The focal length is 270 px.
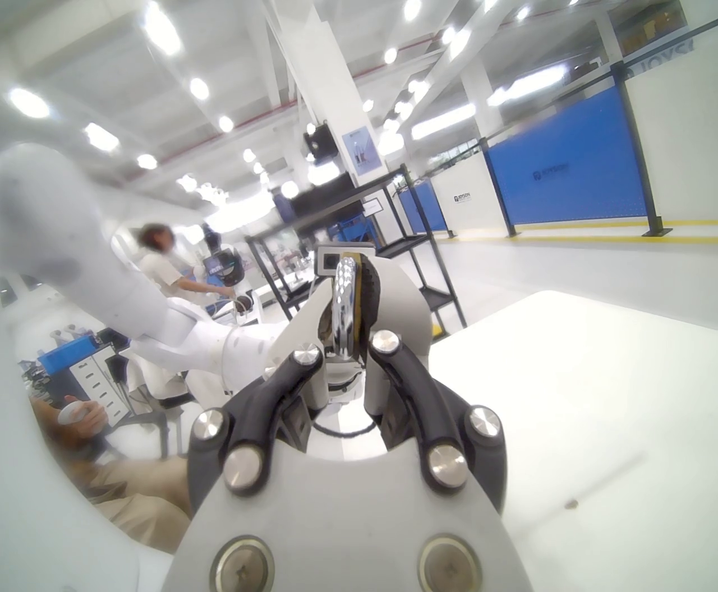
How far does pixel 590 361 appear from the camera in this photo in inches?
16.02

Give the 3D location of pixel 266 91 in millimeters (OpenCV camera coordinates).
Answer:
(-1473, -3148, 4282)

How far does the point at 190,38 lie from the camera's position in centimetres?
288.7

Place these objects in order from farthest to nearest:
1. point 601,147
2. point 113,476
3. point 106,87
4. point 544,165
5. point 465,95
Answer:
1. point 465,95
2. point 106,87
3. point 544,165
4. point 601,147
5. point 113,476

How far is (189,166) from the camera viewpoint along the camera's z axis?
496.0 cm

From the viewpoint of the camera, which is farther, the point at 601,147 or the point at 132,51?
the point at 132,51

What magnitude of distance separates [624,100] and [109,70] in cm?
486.3

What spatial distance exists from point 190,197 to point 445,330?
565.6 cm

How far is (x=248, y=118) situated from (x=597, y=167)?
505.7cm

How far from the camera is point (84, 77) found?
2.653 meters

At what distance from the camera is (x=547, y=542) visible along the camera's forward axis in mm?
236

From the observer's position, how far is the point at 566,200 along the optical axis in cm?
232.2

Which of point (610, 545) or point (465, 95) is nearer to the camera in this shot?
point (610, 545)

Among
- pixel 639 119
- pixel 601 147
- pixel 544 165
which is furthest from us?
pixel 544 165

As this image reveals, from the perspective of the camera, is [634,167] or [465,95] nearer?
[634,167]

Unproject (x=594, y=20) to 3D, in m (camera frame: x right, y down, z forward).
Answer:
(3.886, -4.302, 3.823)

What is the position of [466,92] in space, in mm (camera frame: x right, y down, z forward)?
(2076, -3609, 4909)

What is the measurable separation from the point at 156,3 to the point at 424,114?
4.689 m

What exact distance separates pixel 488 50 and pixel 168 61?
200.44 inches

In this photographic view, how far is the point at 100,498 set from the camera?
656 mm

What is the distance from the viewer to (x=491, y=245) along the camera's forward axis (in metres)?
3.233

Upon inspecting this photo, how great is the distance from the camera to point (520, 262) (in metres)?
2.455

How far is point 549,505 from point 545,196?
2.944m
